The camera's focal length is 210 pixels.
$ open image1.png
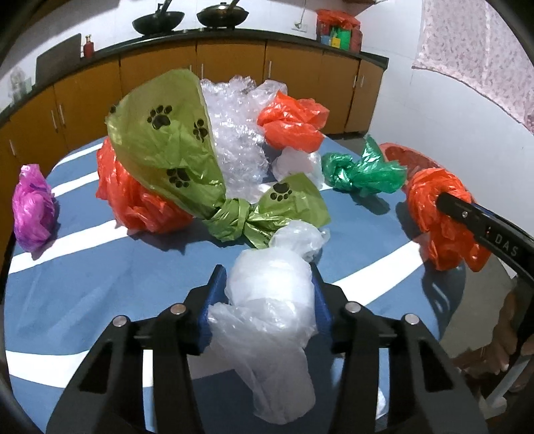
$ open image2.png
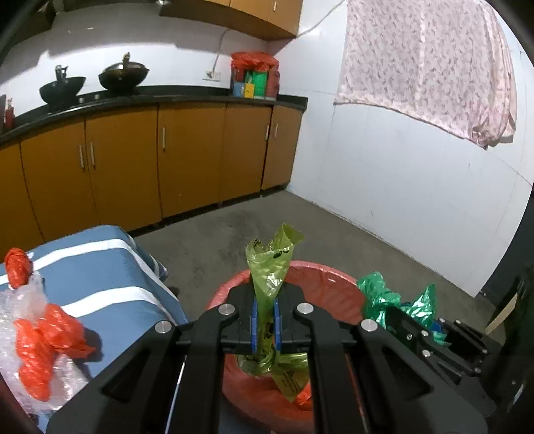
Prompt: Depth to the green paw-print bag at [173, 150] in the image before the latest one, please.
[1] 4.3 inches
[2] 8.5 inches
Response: [1] 4.3 inches

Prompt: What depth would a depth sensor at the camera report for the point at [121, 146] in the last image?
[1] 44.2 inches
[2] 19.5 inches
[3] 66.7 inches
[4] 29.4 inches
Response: [4] 29.4 inches

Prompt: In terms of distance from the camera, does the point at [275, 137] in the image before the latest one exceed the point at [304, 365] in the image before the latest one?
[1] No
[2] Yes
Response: [2] Yes

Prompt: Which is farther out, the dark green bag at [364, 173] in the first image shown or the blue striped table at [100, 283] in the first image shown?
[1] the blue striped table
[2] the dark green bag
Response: [2] the dark green bag

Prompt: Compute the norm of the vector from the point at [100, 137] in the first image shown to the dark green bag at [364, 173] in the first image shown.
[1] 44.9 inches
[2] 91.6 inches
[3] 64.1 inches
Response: [1] 44.9 inches

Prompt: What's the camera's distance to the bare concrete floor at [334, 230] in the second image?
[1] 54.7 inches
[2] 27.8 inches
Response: [1] 54.7 inches

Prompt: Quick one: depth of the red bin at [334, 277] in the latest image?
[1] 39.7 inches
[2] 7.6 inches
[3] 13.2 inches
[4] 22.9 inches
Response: [3] 13.2 inches

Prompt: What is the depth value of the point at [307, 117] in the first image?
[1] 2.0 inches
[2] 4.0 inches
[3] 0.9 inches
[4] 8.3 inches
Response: [4] 8.3 inches

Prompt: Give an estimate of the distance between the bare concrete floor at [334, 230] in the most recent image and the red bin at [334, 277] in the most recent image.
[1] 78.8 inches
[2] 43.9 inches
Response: [2] 43.9 inches

